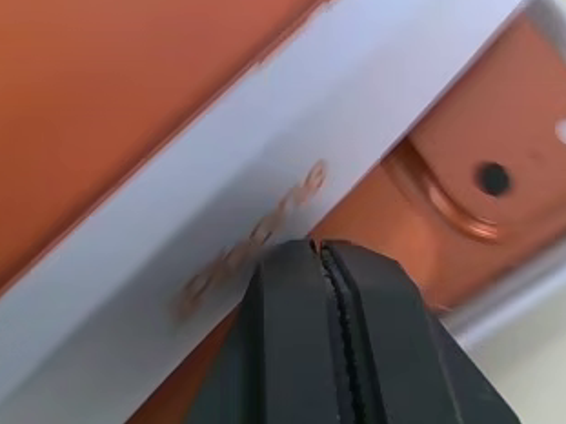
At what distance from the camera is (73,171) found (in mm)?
80

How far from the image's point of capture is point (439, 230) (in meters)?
0.123

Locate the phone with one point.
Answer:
(510, 170)

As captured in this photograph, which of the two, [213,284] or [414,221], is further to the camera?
[414,221]

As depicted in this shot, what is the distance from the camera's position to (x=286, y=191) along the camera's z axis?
0.091m

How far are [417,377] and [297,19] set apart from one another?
0.047 metres

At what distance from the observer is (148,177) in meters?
0.079

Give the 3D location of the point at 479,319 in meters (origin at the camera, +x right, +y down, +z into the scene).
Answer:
(0.033, 0.018, 0.121)

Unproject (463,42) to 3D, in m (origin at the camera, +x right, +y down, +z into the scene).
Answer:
(0.027, -0.025, 0.109)

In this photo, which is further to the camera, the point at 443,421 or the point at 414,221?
the point at 414,221

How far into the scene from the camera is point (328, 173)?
97mm

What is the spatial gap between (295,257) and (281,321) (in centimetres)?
1.5

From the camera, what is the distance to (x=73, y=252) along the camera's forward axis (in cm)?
7.6

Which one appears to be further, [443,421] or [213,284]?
[213,284]

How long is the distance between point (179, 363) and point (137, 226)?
0.023 meters

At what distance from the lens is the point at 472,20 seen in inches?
4.27

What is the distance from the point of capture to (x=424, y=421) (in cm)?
6.2

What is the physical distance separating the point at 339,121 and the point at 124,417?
0.046m
